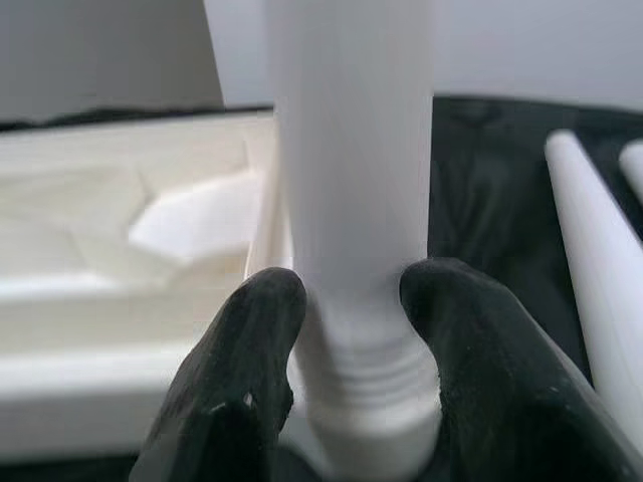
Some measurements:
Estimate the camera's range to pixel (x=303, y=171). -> Somewhere near 8.9 cm.
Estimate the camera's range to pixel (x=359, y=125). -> Somewhere near 8.2 cm.
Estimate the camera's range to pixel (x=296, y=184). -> Somewhere near 9.1 cm.
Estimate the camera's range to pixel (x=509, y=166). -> Somewhere near 28.9 cm.
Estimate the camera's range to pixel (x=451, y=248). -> Somewhere near 20.1 cm.
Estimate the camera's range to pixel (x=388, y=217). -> Somewhere near 9.1 cm.
